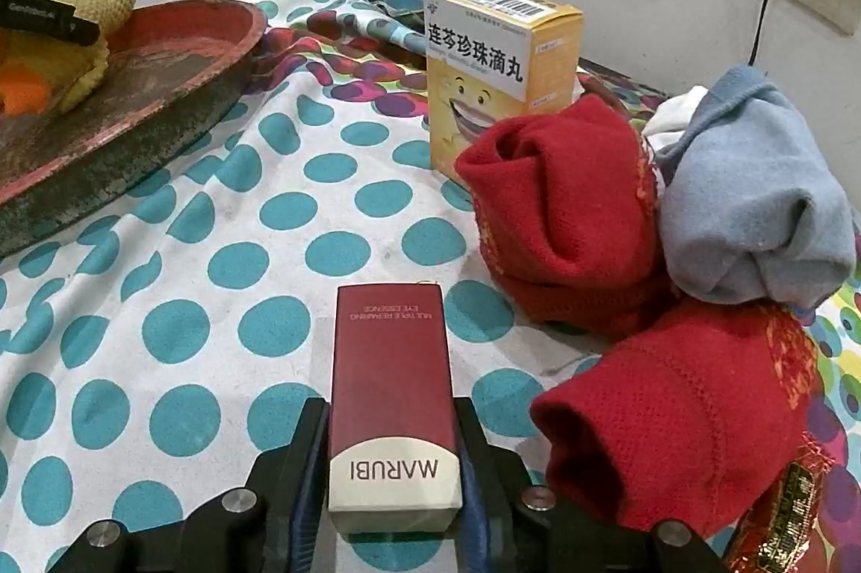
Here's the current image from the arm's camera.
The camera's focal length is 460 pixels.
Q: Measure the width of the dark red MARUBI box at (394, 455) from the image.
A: 1.1 inches
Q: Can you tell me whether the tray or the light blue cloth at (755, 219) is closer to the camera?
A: the light blue cloth
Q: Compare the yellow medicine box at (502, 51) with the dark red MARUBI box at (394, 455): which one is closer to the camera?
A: the dark red MARUBI box
